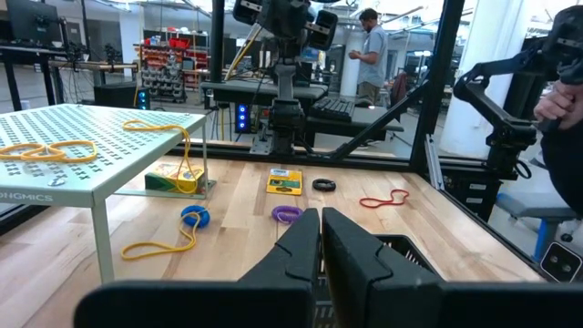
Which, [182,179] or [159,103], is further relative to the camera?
[159,103]

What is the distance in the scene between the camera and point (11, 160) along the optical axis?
0.232 m

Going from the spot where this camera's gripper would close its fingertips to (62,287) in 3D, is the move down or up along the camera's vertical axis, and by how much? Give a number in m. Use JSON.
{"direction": "down", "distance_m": 0.110}

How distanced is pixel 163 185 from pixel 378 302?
1.852ft

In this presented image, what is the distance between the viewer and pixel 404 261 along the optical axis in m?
0.066

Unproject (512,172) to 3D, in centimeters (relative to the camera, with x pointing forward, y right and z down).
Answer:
(81.9, 61.2, 1.6)

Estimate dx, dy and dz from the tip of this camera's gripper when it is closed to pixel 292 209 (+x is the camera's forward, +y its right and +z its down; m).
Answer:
(0.414, -0.012, 0.056)

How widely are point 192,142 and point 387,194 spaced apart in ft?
1.764

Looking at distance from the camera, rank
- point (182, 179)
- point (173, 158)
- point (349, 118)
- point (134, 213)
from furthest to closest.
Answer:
point (349, 118) > point (173, 158) > point (182, 179) > point (134, 213)

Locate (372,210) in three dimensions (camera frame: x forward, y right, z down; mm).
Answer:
(564, 149, 82)

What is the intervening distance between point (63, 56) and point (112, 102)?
0.765m

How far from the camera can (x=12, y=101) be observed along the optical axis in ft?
12.082

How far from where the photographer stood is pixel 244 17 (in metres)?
0.547

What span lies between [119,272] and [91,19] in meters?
4.873

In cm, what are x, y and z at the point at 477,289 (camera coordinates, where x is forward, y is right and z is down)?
(3.5, 2.2, 1.5)

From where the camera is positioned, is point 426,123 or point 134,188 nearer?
point 134,188

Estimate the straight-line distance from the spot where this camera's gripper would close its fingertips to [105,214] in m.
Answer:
0.180

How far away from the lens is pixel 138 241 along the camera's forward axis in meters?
0.402

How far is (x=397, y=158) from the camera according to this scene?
84.2 cm

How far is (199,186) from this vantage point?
22.67 inches

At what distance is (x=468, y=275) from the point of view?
0.394 metres

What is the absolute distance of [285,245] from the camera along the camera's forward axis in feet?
0.241

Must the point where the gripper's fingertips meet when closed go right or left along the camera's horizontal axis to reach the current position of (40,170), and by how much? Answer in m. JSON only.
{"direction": "left", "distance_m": 0.200}

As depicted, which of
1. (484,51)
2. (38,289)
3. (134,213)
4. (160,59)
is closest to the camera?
(38,289)

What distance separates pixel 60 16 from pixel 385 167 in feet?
15.520

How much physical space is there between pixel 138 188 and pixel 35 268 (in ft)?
0.782
